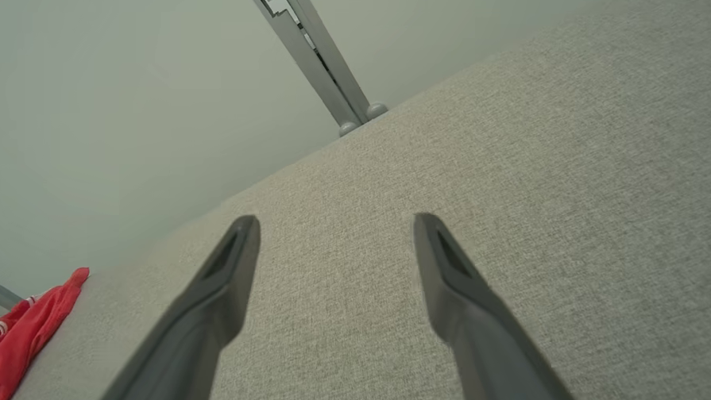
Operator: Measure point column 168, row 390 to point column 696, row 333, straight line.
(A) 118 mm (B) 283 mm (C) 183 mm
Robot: (C) 183 mm
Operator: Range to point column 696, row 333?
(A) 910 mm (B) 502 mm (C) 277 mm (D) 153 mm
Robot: (D) 153 mm
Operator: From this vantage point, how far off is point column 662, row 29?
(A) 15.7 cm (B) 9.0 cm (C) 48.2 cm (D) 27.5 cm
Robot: (D) 27.5 cm
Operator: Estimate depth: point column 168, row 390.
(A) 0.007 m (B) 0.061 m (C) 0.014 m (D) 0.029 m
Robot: (B) 0.061 m
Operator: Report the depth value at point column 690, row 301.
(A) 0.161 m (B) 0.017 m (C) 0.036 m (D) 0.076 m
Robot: (A) 0.161 m
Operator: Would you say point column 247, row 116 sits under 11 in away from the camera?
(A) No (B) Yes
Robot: (A) No
